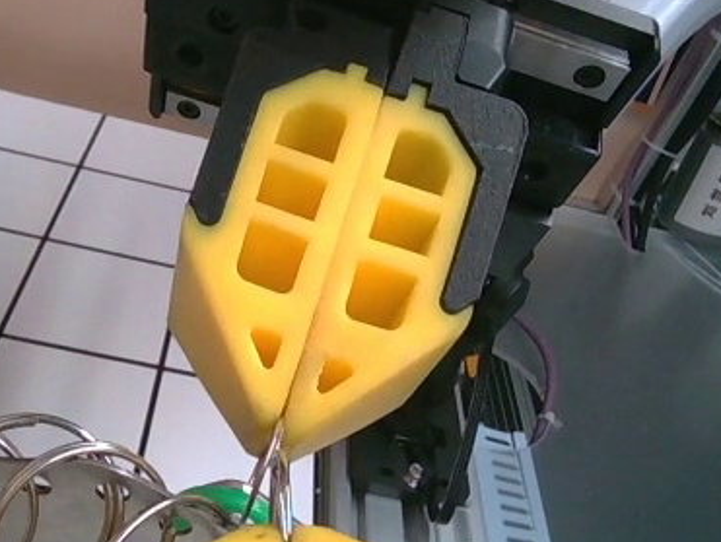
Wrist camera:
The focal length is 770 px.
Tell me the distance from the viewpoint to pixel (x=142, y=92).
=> 72.6 cm.
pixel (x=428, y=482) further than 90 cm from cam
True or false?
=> False.
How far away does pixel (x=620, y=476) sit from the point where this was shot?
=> 51.5 cm.
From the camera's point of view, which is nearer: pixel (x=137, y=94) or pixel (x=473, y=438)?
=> Pixel (x=473, y=438).
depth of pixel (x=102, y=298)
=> 49.3 cm.
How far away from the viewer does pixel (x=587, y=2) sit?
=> 15.8 cm.
